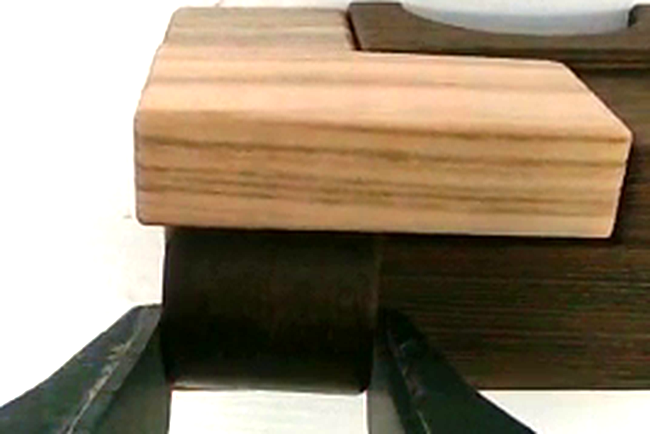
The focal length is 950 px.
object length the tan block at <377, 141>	6 centimetres
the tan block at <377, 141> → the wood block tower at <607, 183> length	3 centimetres
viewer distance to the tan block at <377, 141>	11 centimetres
